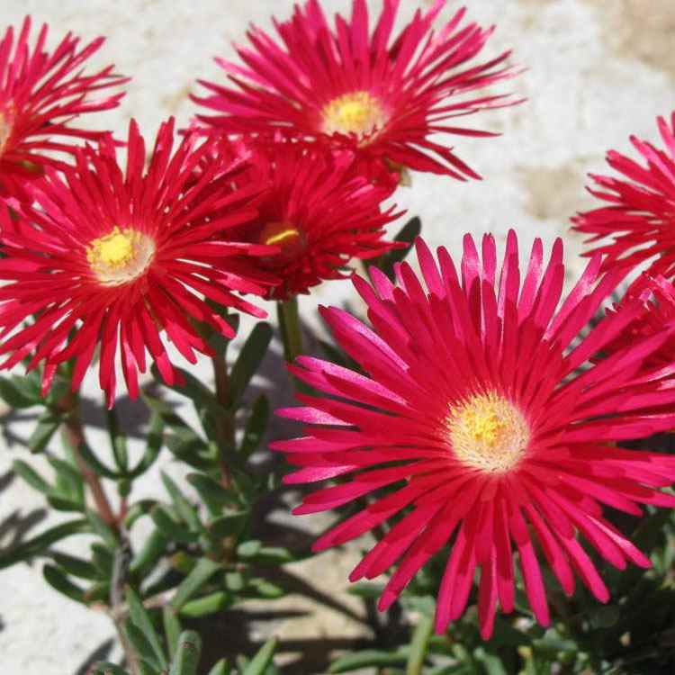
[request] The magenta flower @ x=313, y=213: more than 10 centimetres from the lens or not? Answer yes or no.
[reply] Yes
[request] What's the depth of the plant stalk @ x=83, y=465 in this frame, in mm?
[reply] 230 millimetres from the camera.
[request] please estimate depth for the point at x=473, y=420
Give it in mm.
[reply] Roughly 183 millimetres from the viewpoint.
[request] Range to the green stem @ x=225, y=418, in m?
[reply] Close to 0.212 metres.
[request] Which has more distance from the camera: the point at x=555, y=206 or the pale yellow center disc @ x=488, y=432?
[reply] Farther: the point at x=555, y=206
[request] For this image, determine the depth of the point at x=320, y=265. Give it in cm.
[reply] It's 18.8 centimetres away.
